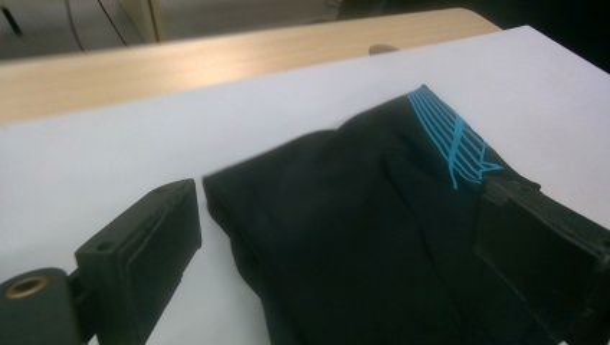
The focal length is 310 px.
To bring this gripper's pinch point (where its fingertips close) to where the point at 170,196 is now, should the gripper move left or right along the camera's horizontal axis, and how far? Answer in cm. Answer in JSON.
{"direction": "left", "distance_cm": 4.6}

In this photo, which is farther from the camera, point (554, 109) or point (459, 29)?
point (459, 29)

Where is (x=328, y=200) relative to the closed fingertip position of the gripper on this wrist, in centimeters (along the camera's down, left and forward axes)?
(0.8, -0.2, 4.5)

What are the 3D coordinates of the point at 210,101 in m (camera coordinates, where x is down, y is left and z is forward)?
(-0.053, 0.071, 0.236)

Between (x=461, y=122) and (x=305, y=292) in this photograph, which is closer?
(x=305, y=292)

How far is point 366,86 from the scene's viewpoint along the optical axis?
282mm

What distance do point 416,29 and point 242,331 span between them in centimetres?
42.4

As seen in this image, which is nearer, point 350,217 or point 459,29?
point 350,217

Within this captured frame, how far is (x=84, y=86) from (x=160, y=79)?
2.26 inches

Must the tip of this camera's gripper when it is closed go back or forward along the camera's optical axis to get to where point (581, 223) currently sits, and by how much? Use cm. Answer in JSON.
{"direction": "back", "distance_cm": 5.0}

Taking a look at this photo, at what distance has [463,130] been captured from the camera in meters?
0.219

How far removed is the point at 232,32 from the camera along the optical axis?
1.435 metres

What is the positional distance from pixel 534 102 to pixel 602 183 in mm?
101

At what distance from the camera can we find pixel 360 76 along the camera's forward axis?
0.290 metres

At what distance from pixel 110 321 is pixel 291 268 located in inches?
3.14

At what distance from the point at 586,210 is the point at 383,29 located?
294mm

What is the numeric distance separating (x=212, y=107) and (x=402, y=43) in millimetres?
271

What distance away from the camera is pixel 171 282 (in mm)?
80

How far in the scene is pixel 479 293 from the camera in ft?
0.483

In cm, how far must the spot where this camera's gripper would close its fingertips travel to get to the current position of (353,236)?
4.4

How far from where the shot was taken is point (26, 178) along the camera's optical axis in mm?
173

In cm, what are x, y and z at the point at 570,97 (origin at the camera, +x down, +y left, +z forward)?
(-8.2, -29.1, 33.8)

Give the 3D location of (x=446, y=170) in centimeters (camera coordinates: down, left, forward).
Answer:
(-0.1, -9.0, 19.7)

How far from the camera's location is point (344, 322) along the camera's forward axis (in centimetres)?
12.1

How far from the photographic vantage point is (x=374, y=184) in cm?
16.9

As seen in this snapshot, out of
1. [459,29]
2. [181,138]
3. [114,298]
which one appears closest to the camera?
[114,298]

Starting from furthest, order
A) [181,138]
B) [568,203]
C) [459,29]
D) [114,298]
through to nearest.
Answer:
[459,29]
[568,203]
[181,138]
[114,298]
